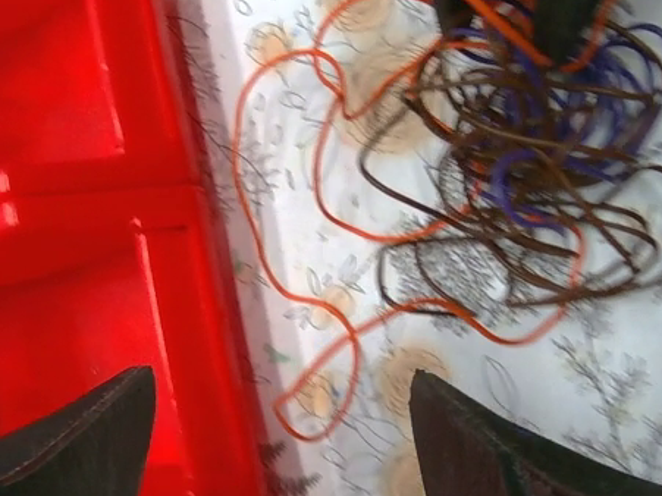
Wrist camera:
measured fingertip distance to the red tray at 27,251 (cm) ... 12.3
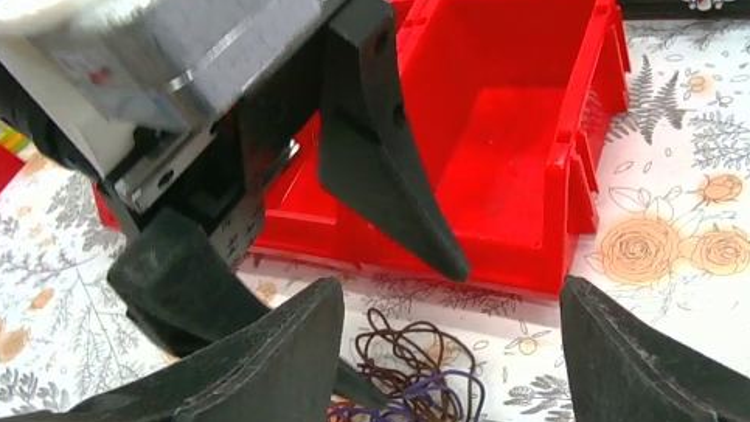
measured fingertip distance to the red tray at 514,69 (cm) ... 28.9
